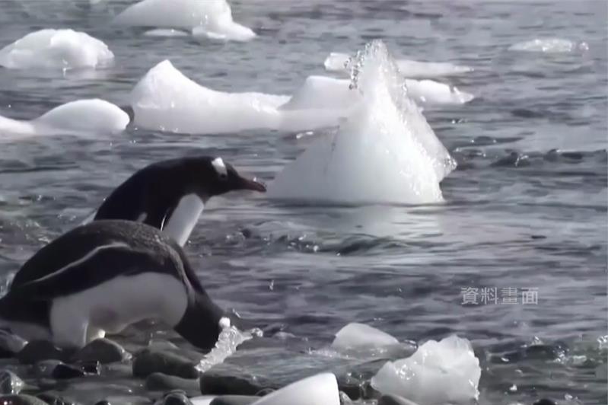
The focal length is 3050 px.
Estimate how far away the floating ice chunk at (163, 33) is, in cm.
2454.7
